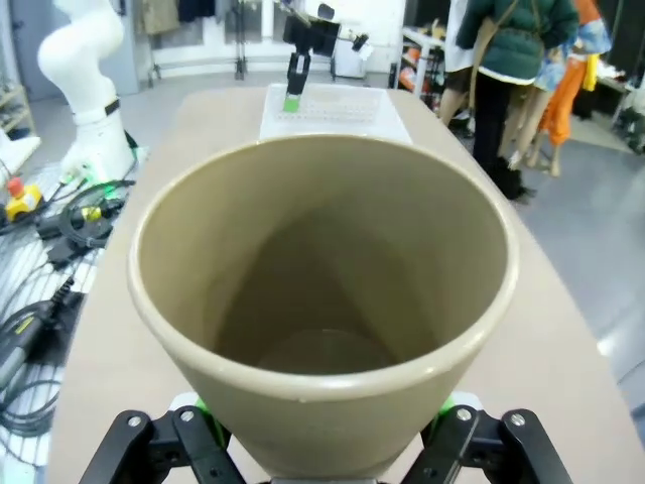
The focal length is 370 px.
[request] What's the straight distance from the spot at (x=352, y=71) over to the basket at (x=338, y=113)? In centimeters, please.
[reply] 327.8
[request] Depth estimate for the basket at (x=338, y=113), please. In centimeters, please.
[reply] 69.0
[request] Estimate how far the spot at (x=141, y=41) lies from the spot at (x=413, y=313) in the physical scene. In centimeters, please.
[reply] 414.3
